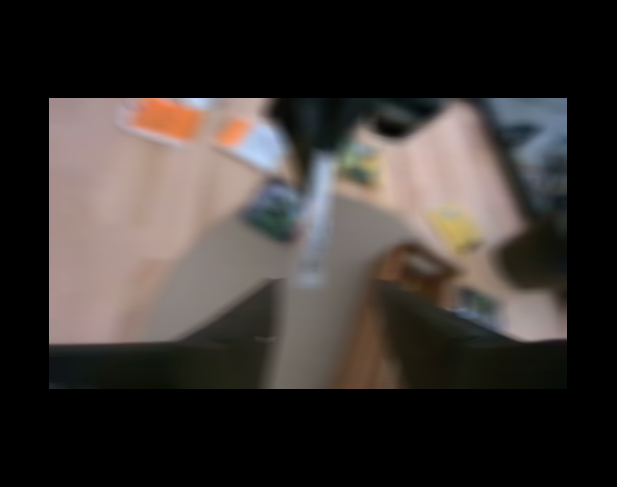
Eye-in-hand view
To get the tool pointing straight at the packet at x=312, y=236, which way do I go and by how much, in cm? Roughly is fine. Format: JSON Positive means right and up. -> {"right_cm": -1, "up_cm": 2}
